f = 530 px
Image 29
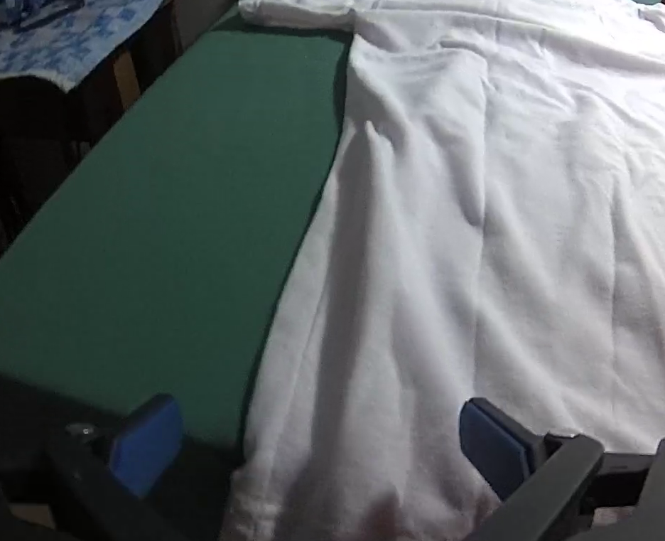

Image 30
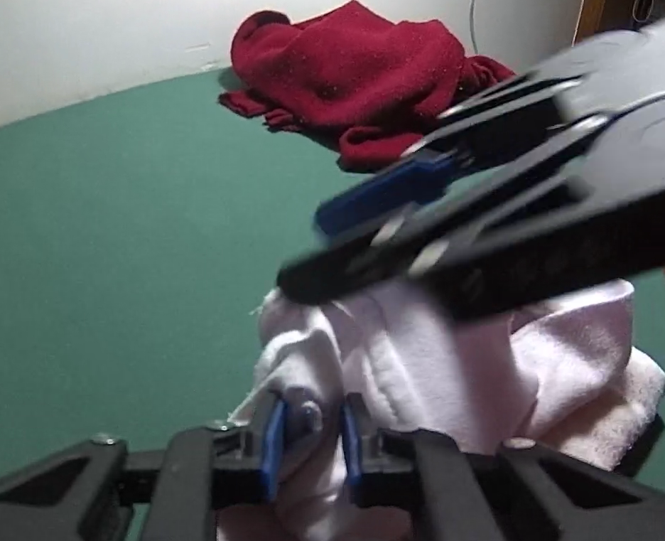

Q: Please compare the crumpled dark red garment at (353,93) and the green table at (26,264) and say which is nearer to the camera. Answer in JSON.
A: {"estimate": "green table"}
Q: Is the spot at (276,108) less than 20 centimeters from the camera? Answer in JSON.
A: {"estimate": false}
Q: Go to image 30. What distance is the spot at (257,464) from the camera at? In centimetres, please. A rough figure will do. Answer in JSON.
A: {"estimate_cm": 9}
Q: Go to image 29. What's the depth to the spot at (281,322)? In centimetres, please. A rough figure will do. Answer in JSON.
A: {"estimate_cm": 22}
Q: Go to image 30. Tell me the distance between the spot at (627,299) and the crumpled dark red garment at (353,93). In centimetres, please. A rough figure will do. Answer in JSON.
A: {"estimate_cm": 37}
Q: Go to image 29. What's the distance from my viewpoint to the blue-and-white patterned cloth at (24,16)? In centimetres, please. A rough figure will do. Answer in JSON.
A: {"estimate_cm": 55}
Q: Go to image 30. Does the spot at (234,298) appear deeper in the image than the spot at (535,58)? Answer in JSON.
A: {"estimate": false}
